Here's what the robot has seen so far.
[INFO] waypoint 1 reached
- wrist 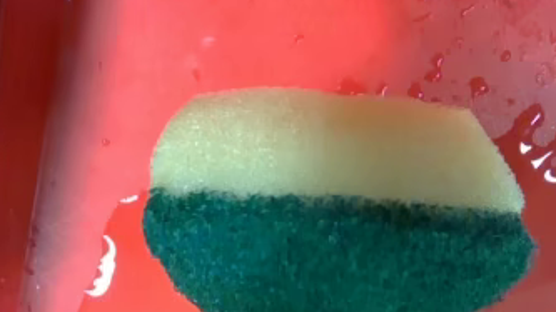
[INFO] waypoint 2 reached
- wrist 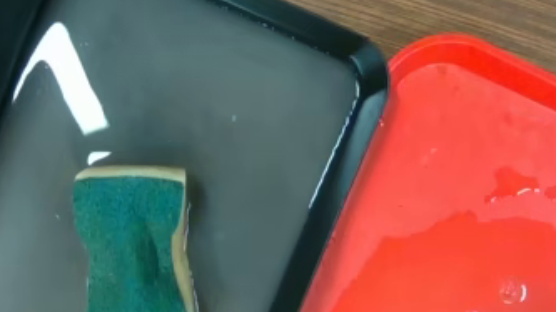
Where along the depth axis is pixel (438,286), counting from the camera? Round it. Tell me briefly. 31 centimetres.
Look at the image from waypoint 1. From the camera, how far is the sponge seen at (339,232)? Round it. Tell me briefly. Around 8 centimetres.
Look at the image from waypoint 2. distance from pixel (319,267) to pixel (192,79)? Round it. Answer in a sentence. That's roughly 13 centimetres.
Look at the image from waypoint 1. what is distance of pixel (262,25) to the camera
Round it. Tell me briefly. 15 centimetres.
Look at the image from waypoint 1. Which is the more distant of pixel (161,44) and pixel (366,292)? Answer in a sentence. My answer is pixel (161,44).
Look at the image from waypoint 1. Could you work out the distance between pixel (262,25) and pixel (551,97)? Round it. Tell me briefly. Roughly 9 centimetres in a straight line.
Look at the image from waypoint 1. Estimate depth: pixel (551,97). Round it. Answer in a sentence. It's roughly 17 centimetres from the lens.
